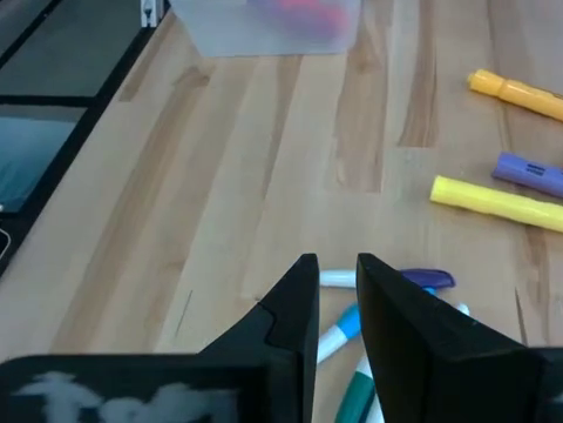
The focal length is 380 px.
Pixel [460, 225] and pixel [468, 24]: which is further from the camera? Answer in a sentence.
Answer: Pixel [468, 24] is farther.
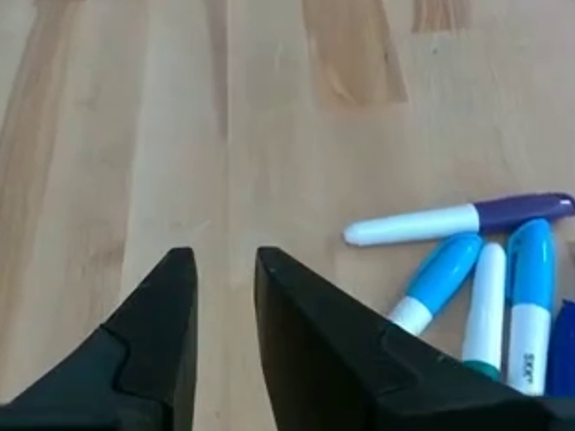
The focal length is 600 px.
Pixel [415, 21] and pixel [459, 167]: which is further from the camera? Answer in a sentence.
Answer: Pixel [415, 21] is farther.
